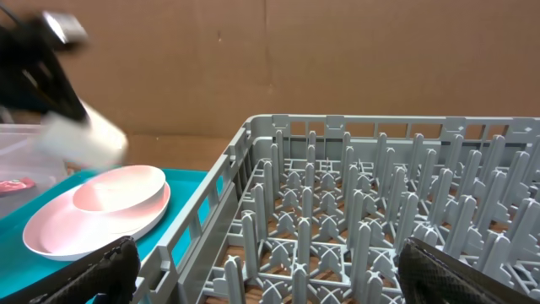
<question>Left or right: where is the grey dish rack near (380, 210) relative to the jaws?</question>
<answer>right</answer>
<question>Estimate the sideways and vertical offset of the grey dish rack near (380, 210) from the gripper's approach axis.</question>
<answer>16.0cm right and 16.8cm down</answer>
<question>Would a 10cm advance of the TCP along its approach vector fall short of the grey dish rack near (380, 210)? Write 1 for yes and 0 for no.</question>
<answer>1</answer>
